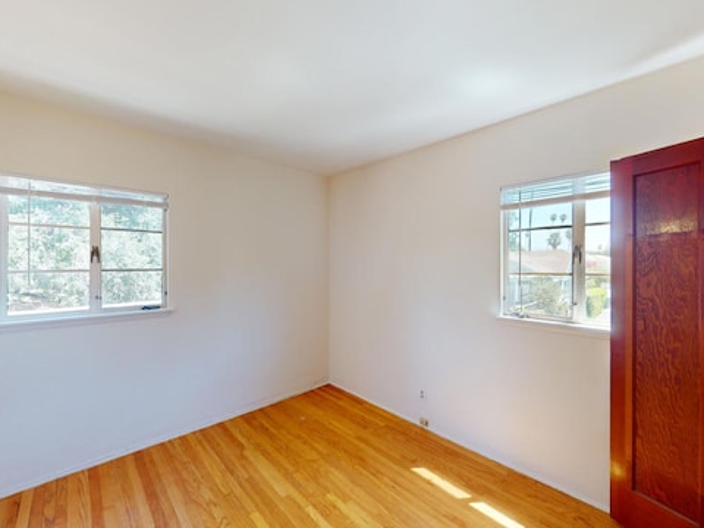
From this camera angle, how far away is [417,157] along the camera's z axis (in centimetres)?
323

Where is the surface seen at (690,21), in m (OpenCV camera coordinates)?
(1.49, -1.07, 1.49)

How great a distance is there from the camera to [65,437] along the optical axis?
244 cm

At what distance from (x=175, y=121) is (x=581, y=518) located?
3.80 m

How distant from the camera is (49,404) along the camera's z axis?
2384mm

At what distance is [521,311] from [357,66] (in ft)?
6.61

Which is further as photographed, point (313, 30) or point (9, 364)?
point (9, 364)

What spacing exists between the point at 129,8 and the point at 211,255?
207cm

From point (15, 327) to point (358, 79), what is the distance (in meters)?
2.69

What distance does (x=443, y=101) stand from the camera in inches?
89.6

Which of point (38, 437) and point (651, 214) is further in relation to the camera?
point (38, 437)

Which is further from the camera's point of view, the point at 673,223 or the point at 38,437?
the point at 38,437

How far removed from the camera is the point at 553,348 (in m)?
2.29

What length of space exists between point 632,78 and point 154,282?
365cm

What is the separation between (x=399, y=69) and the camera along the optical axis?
1.89 metres

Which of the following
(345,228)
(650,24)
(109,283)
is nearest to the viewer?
(650,24)

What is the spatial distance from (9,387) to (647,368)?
150 inches

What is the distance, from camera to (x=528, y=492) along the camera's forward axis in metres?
2.24

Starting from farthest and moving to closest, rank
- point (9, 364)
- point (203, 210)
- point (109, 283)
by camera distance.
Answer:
point (203, 210)
point (109, 283)
point (9, 364)

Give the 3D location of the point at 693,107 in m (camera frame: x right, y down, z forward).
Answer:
(1.78, -0.82, 1.77)

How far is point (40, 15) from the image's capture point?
1.50 metres

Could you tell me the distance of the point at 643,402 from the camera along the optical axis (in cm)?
180

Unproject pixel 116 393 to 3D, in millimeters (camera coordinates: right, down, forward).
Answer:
(-1830, 1010, 2678)
